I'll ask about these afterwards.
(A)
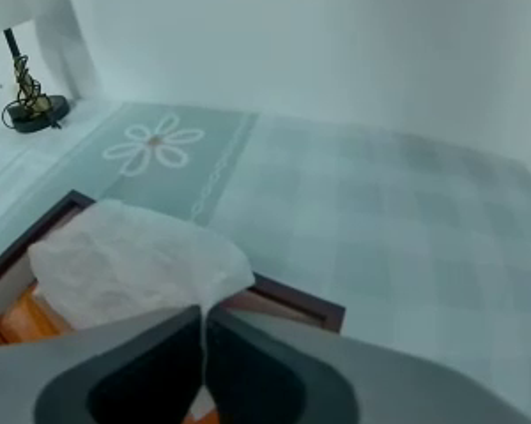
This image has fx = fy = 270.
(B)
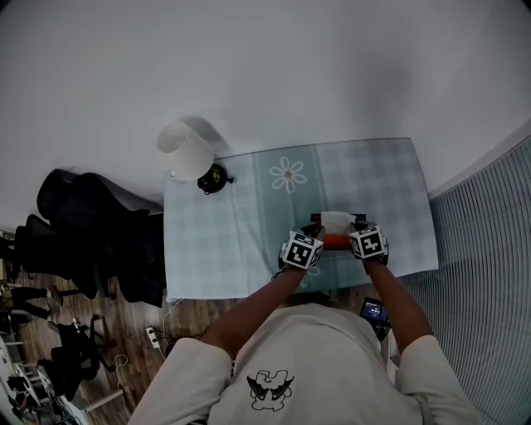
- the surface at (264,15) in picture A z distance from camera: 0.33 metres
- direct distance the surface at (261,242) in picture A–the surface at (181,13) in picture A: 0.37 metres
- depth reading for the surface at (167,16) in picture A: 0.34 metres
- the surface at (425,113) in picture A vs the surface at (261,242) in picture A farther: The surface at (425,113) in picture A
